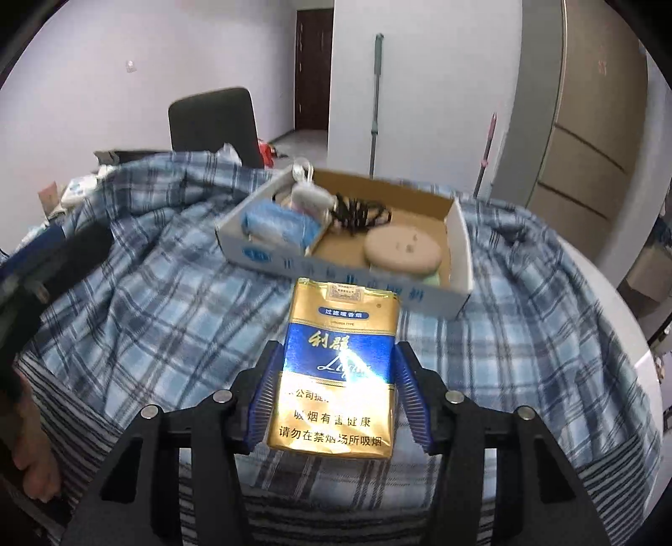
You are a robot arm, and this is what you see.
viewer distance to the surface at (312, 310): 4.8 inches.
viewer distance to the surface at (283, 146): 119.9 inches.
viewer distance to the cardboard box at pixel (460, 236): 10.2 inches.
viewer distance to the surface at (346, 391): 4.0 inches.
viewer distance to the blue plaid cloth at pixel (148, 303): 8.4 inches.
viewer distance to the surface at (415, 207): 13.3 inches.
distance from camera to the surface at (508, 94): 32.1 inches.
